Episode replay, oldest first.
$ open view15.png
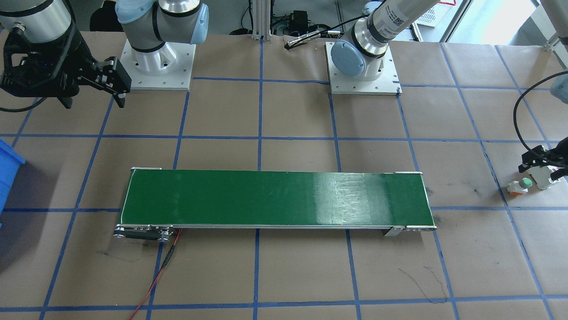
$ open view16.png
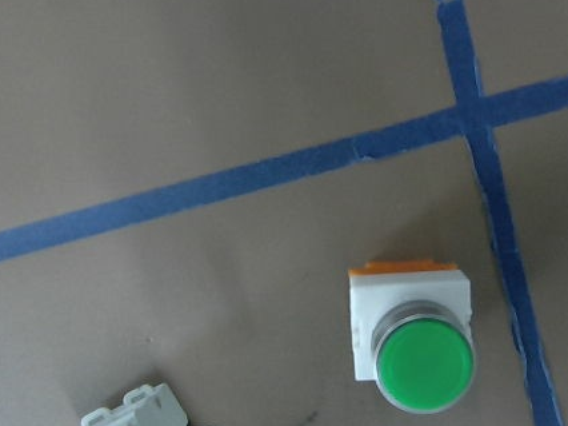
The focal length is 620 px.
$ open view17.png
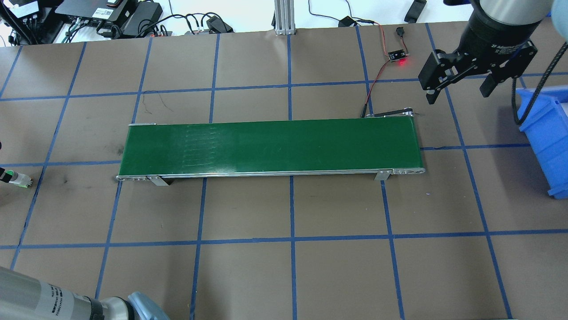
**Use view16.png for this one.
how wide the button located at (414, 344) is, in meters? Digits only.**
0.025

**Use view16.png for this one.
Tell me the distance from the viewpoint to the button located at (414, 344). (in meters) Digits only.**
0.159

